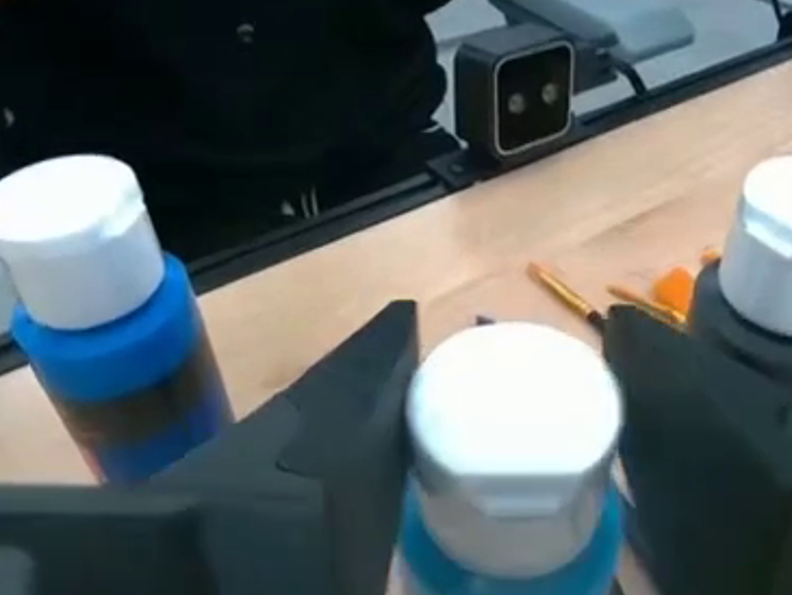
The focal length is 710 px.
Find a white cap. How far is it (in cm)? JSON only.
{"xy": [64, 224], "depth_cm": 12.0}
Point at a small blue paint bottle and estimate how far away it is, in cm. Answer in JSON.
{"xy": [107, 333], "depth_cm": 13.2}
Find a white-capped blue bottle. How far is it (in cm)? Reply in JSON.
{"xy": [513, 504], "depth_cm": 8.1}
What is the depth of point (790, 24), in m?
0.450
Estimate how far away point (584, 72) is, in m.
0.321
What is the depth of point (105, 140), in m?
0.596
